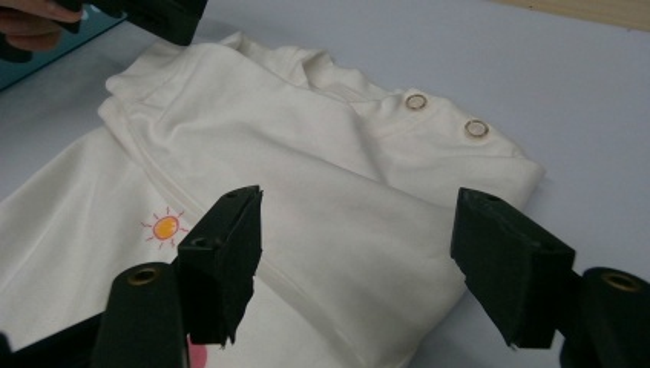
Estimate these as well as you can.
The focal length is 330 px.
<question>Okay, the shirt at (307, 154) versus pixel (276, 312): which one's closer to the camera? Answer in a sentence.</question>
<answer>Between the shirt at (307, 154) and pixel (276, 312), the lens is nearest to pixel (276, 312).</answer>
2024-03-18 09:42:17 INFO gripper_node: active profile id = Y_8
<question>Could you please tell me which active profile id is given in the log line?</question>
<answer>The active profile id given in the log line is Y_8.</answer>
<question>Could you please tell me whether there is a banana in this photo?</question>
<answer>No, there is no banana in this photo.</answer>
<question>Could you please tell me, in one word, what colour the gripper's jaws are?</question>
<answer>Black</answer>
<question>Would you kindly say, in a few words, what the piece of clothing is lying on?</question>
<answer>A pale, flat surface</answer>
